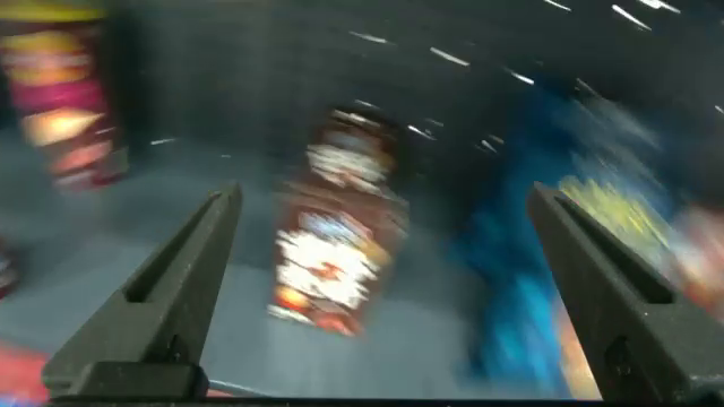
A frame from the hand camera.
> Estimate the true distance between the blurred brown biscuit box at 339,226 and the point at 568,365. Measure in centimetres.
about 23.4 centimetres
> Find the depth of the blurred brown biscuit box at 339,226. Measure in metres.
about 0.294 metres
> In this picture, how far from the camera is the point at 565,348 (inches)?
about 12.6 inches
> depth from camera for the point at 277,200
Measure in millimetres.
about 529 millimetres
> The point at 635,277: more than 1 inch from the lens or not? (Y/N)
Y
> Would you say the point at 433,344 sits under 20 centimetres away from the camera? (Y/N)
N
